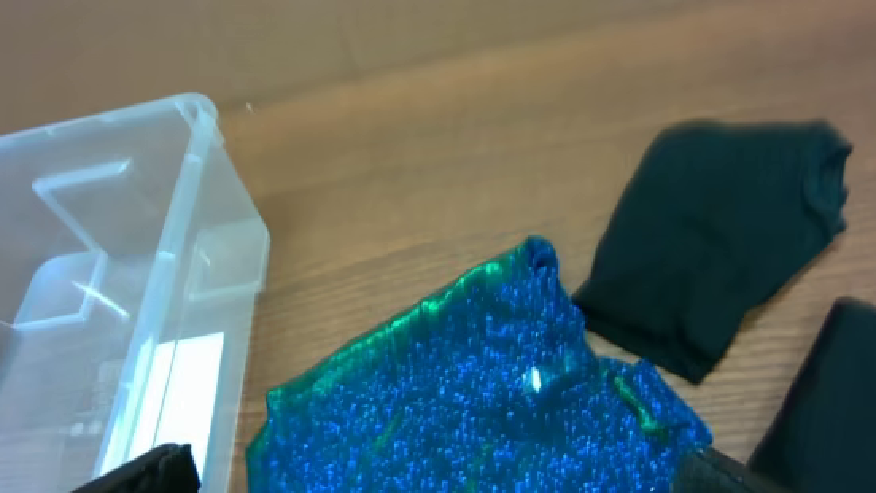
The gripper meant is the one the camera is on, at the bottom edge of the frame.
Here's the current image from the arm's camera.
left or right from the gripper to the cloth at 727,217 = Right
